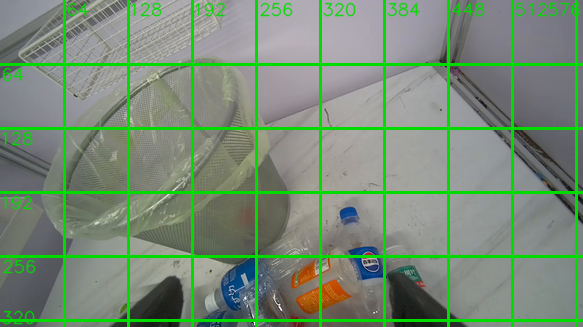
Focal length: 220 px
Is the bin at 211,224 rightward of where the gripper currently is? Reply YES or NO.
NO
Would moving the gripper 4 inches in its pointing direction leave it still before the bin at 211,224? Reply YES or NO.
YES
